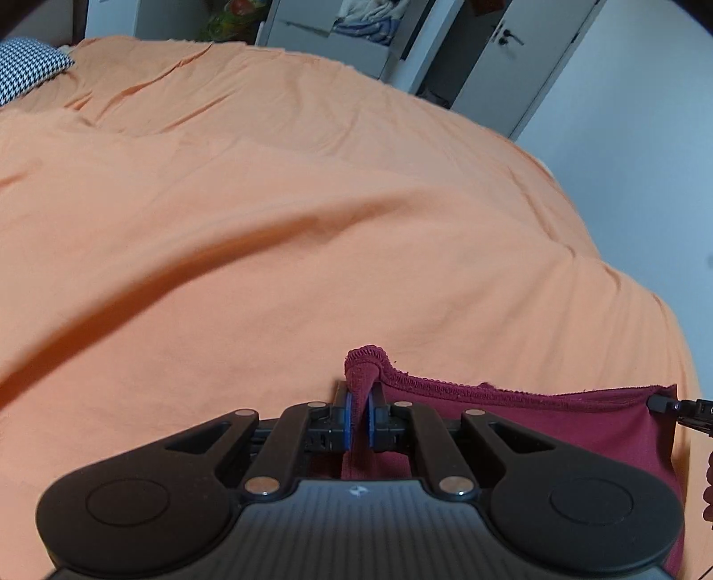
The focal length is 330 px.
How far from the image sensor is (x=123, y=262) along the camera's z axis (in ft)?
0.52

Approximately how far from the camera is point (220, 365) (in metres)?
0.17

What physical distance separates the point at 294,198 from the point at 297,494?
8.78 inches

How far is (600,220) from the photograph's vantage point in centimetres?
168.3

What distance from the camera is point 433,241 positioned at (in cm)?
29.7

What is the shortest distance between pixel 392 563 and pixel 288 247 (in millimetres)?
214

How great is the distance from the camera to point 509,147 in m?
0.99

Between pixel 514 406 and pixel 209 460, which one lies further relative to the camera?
pixel 514 406

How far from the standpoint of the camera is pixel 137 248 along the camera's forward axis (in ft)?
0.55

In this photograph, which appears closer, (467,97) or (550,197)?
(550,197)

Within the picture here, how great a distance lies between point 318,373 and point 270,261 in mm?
85

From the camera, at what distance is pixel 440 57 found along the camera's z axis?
1660 millimetres

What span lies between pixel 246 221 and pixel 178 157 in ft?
0.35

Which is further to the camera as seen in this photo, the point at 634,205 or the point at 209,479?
the point at 634,205

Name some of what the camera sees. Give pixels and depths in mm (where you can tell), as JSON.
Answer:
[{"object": "stitched hem", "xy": [490, 389]}, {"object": "maroon shirt", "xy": [572, 421], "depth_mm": 203}, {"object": "checked pillow", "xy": [27, 67]}, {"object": "orange bedspread", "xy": [268, 223], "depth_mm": 218}]

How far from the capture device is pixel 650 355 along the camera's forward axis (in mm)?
377

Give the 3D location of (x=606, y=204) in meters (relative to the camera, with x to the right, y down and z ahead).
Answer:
(1.534, -0.714, 1.634)

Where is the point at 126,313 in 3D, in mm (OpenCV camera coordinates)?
(-141, -1, 158)
